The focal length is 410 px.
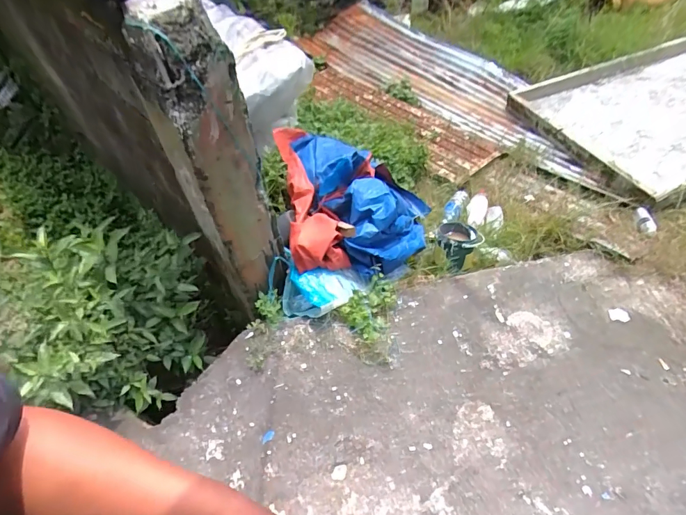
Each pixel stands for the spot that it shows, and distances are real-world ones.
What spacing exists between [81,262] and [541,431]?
1.74m

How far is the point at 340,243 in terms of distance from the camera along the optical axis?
5.178 feet

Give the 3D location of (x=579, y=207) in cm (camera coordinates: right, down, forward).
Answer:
(109.6, -23.0, 190.9)

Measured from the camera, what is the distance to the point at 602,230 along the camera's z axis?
1.77m

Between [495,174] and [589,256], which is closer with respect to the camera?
[589,256]

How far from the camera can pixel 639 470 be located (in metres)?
1.21

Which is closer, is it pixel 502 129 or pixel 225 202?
pixel 225 202

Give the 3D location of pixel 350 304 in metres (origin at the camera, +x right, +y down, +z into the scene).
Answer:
(0.027, 0.175, 1.542)

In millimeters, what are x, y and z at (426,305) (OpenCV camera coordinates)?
(326, 185, 1606)

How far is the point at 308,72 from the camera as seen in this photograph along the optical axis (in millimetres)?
2016

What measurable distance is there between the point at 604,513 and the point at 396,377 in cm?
67.9

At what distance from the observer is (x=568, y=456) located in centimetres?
125.0

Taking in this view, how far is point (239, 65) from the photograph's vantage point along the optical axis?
2.08 meters

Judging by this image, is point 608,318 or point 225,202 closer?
point 225,202

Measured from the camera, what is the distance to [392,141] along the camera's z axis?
222.6cm

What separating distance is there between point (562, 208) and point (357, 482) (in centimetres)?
152.5

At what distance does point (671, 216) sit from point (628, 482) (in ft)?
3.87

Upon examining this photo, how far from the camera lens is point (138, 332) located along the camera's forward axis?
63.59 inches

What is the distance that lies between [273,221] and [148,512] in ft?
3.98

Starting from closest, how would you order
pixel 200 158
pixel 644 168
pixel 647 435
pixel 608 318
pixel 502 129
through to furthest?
1. pixel 200 158
2. pixel 647 435
3. pixel 608 318
4. pixel 644 168
5. pixel 502 129

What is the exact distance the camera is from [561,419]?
131.4 cm

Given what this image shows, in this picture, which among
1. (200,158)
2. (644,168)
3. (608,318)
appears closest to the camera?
(200,158)

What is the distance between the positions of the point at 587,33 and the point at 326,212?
1.83 metres
